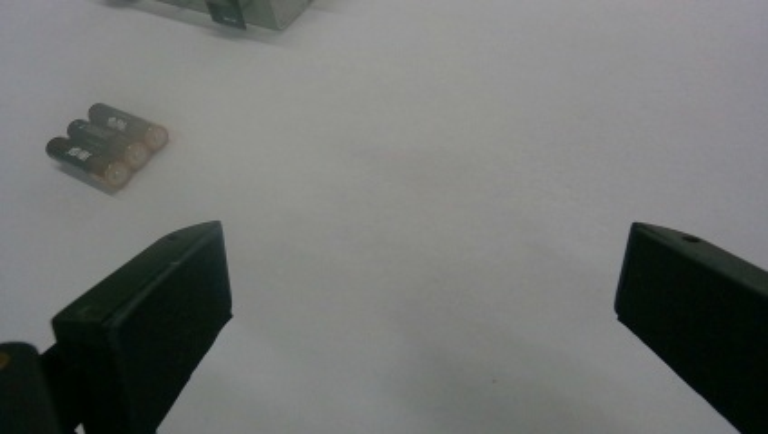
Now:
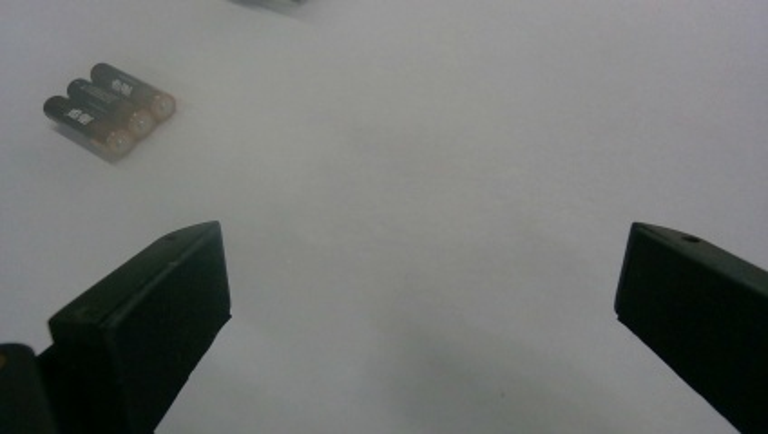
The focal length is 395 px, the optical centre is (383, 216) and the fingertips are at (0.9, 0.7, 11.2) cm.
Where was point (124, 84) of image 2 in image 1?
[119, 120]
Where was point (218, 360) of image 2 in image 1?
[221, 368]
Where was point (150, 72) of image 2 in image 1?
[143, 107]
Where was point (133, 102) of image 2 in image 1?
[127, 136]
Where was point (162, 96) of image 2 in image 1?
[154, 128]
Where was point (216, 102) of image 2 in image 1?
[207, 129]
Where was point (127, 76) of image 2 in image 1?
[122, 113]
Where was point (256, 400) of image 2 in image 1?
[261, 404]
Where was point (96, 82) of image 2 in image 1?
[94, 121]
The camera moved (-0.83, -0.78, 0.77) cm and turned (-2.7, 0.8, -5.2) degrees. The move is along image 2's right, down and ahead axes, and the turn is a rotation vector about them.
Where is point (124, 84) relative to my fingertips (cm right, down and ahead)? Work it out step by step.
In image 1: (119, 120)
Lens distortion: small
With the camera's turn undone = (119, 120) rotated by (2.7, -0.8, 5.2) degrees = (118, 75)
Shift in y = 75 − 84 = -9 px, too small to triangulate
Estimated depth ≈ 20.4 cm
Right of the camera = (x − centre x) × depth / focal length = (124 − 383) × 20.4 / 395 = -13.4 cm
Down from the camera = (y − centre y) × depth / focal length = (84 − 216) × 20.4 / 395 = -6.8 cm
From the fingertips = (right, down, depth) − fingertips = (-13.4, -6.8, 20.4) − (0.9, 0.7, 11.2) = (-14.3, -7.5, 9.2) cm
Would closing now pinch that exact spot? no
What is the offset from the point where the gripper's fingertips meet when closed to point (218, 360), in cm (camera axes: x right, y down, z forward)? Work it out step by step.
In image 1: (221, 368)
Lens distortion: small
With the camera's turn undone = (221, 368) rotated by (2.7, -0.8, 5.2) degrees = (205, 333)
Shift in y = 333 − 360 = -27 px
Pixels from centre = 333 − 216 = 117 px
Depth = (focal length × move down − pixels from centre × move ahead) / shift = (395 × (-0.78) − 117 × 0.77) / (-27) = (-308.1 − 90.09) / (-27) = -398.19 / (-27) = 14.7 cm
Right of the camera = (x − centre x) × depth / focal length = (218 − 383) × 14.7 / 395 = -6.1 cm
Down from the camera = (y − centre y) × depth / focal length = (360 − 216) × 14.7 / 395 = 5.4 cm
From the fingertips = (right, down, depth) − fingertips = (-6.1, 5.4, 14.7) − (0.9, 0.7, 11.2) = (-7.0, 4.7, 3.5) cm
Would closing now pinch that exact spot? no
